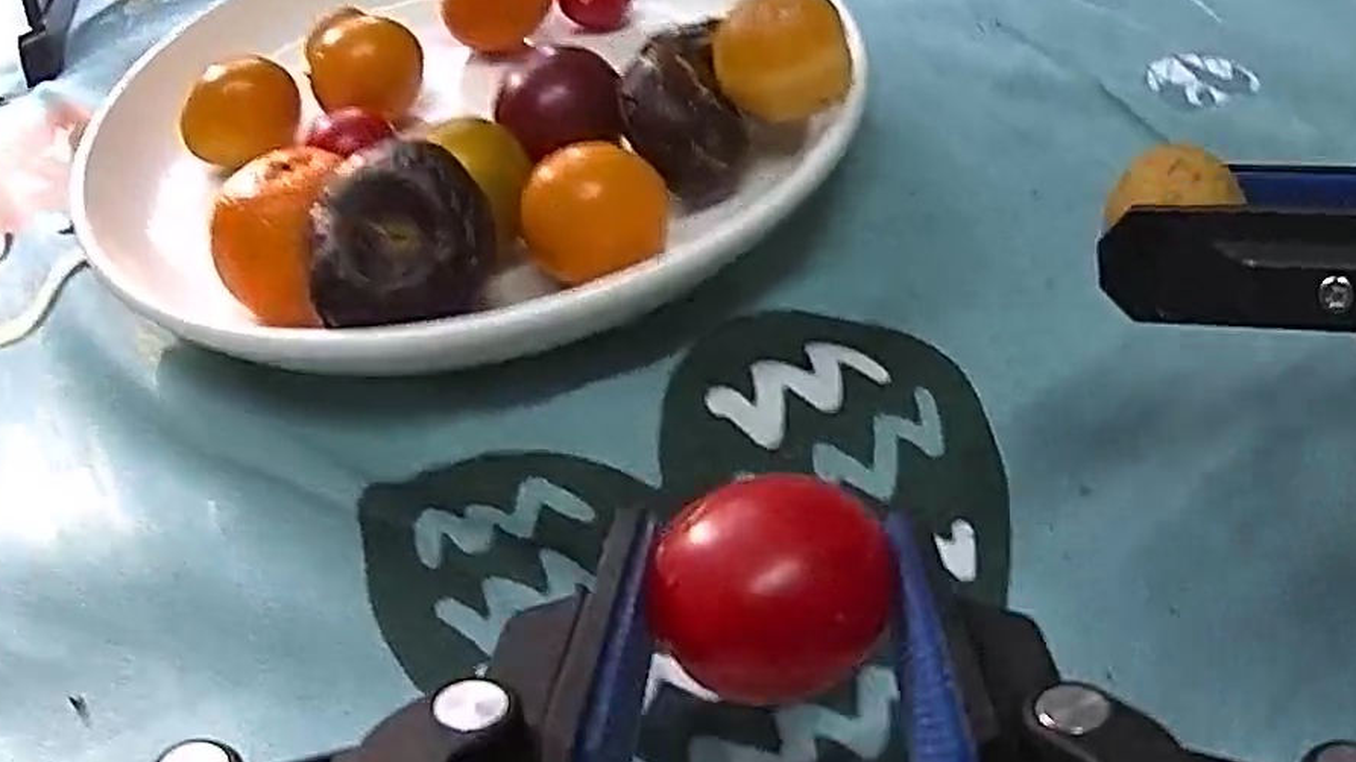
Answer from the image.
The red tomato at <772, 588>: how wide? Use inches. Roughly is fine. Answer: 1 inch
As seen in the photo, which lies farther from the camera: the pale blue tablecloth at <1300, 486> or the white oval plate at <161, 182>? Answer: The white oval plate
